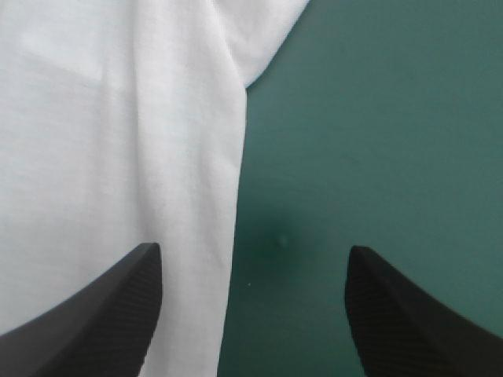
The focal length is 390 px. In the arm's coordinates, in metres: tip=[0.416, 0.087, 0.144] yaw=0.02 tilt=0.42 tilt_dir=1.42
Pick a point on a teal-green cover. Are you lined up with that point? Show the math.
Teal-green cover: at (376, 118)
Where the gripper would land: (243, 245)
Gap right in the picture ≈ 0.063 m
Gap up in the picture ≈ 0.062 m
Picture right, in the arm's axes = (cos(yaw), sin(yaw)) = (cos(0.02), sin(0.02)) = (1.000, 0.020)
Picture up, in the arm's axes = (-sin(yaw), cos(yaw)) = (-0.020, 1.000)
Move = gap right · picture right + gap up · picture up = 0.063 · (1.000, 0.020) + 0.062 · (-0.020, 1.000) = (0.062, 0.063) m
Target = tip + move = (0.416, 0.087) + (0.062, 0.063) = (0.478, 0.150) m
Distance to move = √(0.062² + 0.063²) = 0.088 m
Lined up (within 0.02 m)? 0.088 ≥ 0.02, so no
